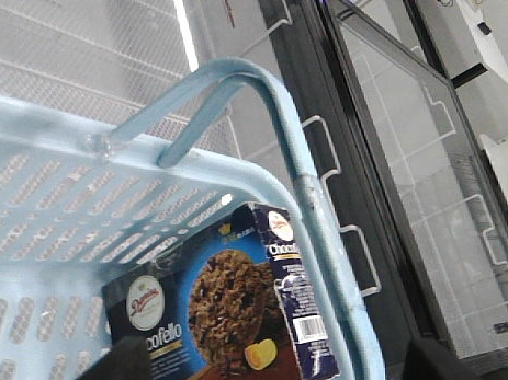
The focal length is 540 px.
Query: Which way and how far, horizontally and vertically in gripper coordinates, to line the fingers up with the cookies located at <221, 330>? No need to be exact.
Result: Shift 4 centimetres to the left and 11 centimetres down.
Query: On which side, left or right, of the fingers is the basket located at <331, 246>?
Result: The basket located at <331, 246>? right.
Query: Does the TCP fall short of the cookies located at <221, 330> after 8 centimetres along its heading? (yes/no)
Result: Yes
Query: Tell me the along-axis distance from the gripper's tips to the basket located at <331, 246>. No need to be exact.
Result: Estimated 8 centimetres.
